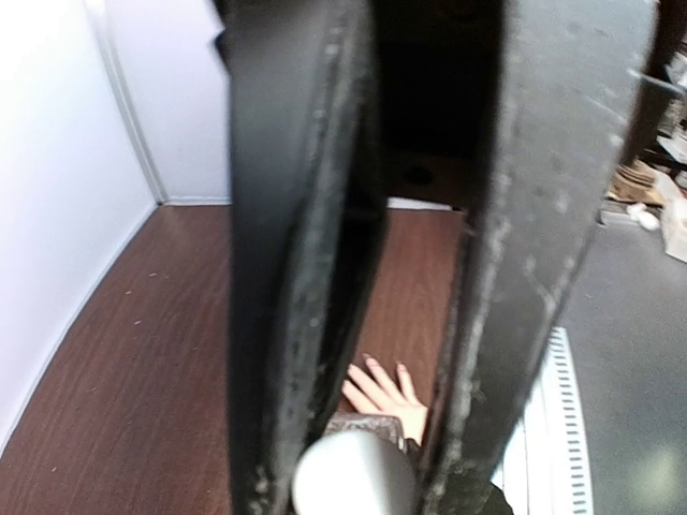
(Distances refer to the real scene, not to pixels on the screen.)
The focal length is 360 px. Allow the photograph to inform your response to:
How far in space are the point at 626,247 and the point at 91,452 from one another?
0.970 metres

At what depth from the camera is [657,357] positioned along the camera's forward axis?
40.3cm

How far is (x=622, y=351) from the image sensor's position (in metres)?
0.422

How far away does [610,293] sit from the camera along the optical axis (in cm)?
49.9

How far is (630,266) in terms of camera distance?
0.536m

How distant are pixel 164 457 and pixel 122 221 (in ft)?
1.798

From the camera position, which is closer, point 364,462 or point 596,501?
point 364,462

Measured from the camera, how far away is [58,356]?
1.568 feet

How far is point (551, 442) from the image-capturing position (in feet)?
1.154

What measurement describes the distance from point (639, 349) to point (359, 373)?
42.6cm

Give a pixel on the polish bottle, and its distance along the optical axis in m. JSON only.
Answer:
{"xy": [349, 472], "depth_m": 0.063}

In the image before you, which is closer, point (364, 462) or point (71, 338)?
point (364, 462)

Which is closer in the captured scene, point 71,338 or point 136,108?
point 71,338

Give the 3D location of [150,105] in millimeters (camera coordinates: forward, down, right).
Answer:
(651, -356, -441)

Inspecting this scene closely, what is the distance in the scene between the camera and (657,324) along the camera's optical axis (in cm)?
44.3

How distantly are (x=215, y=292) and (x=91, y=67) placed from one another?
549 millimetres

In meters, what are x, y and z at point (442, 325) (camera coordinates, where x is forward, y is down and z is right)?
(0.493, 0.080, 0.126)

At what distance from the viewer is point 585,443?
342 mm
